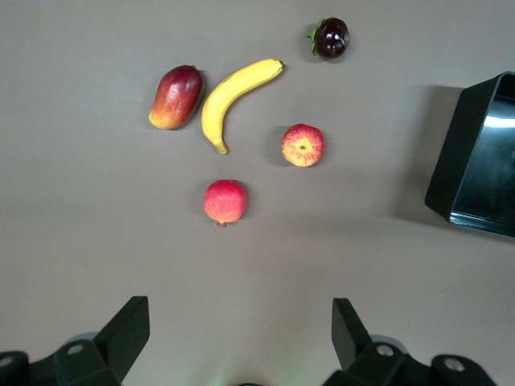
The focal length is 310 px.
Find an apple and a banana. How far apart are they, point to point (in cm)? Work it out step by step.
Apple: at (302, 145), depth: about 52.2 cm
Banana: at (228, 96), depth: about 53.6 cm
Offset across the image: about 15.1 cm
Depth offset = 53.6 - 52.2 = 1.4 cm
Distance = sqrt(offset across the image^2 + depth offset^2) = sqrt(15.1^2 + 1.4^2) = 15.2 cm
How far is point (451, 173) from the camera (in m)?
0.521
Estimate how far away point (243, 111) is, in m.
0.575
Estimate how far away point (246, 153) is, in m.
0.591
